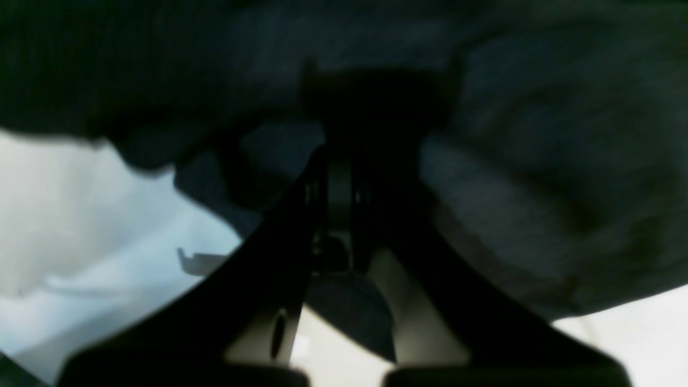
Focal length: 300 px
[request] Please report the distance between the lens and the spot at (234,87). I need it in m.
[reply] 0.108
[request] Which is closer to where the photo was taken from, the spot at (20,341) or the spot at (679,350)?
[reply] spot at (679,350)
[request] depth from camera for the spot at (177,90)
I need it in m.
[reply] 0.111
[request] Taking depth into account, what's the distance between the spot at (192,86) and the spot at (679,350) in m?
[reply] 0.236
[request] Please estimate how far the spot at (95,212) lies from the spot at (116,224). I need it in m.
[reply] 0.011
[request] Camera-to-spot at (95,212) range in m?
[reply] 0.133
[request] which of the spot at (116,224) and the spot at (192,86) does the camera see from farther away
[reply] spot at (116,224)
[request] How far apart are the spot at (234,87) and the spot at (177,90) in real space, point to point in m?
[reply] 0.023
